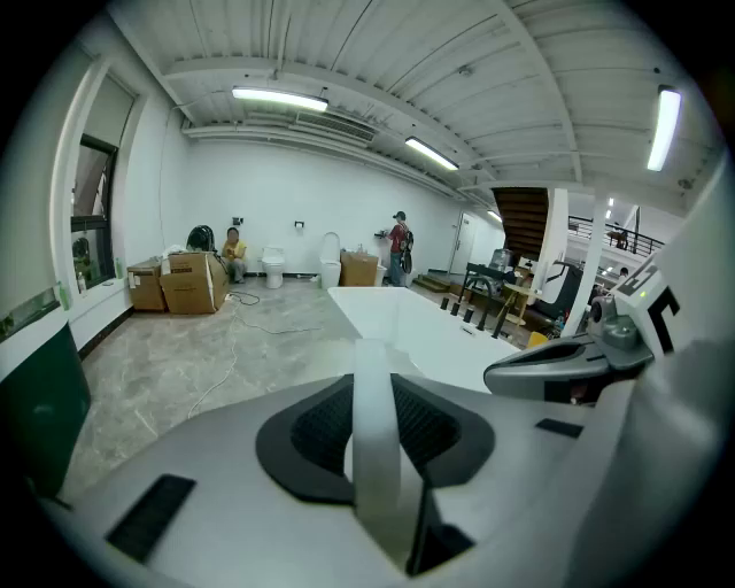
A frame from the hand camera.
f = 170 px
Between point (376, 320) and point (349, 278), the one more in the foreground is point (376, 320).
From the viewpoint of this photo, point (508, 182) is 2.49 m away.
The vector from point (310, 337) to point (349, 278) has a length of 1.55 m.
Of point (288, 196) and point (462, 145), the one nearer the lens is point (462, 145).
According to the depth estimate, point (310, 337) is 1.51 m from the camera.
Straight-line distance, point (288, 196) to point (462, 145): 3.06 m.
